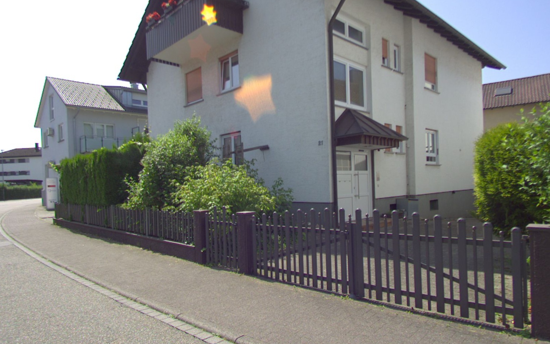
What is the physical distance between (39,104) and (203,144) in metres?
27.0

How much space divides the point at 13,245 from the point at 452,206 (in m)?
15.9

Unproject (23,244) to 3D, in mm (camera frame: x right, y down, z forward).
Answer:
(-7326, 2058, 9929)

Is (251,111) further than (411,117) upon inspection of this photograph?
No

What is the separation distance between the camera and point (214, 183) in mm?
7264

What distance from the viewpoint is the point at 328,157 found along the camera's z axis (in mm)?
9642

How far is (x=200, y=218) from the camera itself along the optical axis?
656 centimetres

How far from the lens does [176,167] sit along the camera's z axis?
29.1 ft

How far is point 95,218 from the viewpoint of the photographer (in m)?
10.9

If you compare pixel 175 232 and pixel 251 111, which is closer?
pixel 175 232

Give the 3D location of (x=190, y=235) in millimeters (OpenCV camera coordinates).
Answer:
(-1661, 1209, 6846)

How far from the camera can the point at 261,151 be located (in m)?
11.4

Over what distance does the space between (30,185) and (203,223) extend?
248 ft

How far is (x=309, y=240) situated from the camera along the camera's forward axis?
823cm

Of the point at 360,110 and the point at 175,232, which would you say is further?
the point at 360,110

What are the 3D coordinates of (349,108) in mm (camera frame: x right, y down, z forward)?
(2139, -1791, 10597)

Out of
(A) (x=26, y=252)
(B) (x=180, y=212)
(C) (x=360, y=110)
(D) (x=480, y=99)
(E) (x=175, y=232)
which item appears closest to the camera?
(E) (x=175, y=232)

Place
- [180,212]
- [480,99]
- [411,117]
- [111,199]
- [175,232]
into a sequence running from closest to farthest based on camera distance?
[175,232] < [180,212] < [111,199] < [411,117] < [480,99]

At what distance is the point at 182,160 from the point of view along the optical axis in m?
8.98

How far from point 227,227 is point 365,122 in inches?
210

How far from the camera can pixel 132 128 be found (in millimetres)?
28743

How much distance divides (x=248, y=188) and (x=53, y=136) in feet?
86.5

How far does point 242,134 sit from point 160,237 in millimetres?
5225
